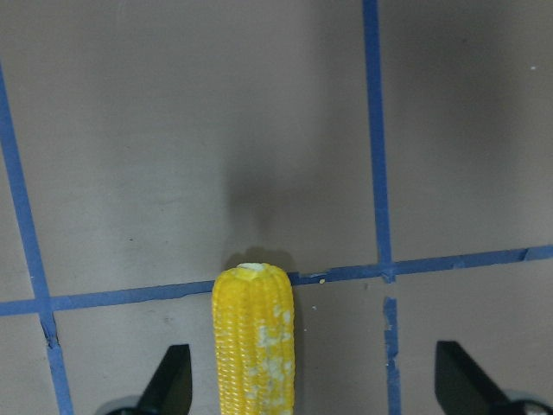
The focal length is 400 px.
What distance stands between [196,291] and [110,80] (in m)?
0.149

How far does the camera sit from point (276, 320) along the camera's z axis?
241 mm

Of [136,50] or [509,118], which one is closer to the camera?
[136,50]

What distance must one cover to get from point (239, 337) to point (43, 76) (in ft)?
0.661

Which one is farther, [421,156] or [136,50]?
[421,156]

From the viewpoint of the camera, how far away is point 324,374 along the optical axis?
0.974ft

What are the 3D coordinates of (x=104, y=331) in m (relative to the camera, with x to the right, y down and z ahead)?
(-0.122, 0.085, 0.279)

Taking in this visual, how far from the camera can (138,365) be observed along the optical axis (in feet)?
0.937

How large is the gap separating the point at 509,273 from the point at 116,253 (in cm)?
27.9

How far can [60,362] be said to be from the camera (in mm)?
281

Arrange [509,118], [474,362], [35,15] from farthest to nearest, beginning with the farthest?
[509,118] → [35,15] → [474,362]

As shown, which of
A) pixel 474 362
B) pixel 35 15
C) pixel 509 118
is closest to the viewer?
pixel 474 362

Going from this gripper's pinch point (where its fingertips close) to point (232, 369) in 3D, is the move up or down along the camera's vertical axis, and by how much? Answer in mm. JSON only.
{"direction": "down", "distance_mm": 41}

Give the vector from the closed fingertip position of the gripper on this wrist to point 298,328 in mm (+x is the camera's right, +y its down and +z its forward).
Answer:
(2, 28, 129)

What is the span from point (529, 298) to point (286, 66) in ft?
0.800

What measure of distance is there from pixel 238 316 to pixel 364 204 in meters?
0.113

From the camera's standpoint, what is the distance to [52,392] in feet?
0.932

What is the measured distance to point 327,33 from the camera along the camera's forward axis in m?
0.255

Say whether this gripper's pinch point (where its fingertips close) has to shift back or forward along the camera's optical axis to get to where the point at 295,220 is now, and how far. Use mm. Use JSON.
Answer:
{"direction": "forward", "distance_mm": 115}

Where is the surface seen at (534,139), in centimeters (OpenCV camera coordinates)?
(17.7, -4.8, 27.6)

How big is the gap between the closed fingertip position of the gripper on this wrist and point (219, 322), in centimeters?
9.9

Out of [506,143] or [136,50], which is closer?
[136,50]

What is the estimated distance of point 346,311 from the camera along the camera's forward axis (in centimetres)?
28.9

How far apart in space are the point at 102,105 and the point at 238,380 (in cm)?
19.2

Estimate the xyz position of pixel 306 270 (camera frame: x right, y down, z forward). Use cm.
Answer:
(1.9, 4.3, 28.2)

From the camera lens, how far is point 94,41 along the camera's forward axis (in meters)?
0.247

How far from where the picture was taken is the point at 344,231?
27.9 cm
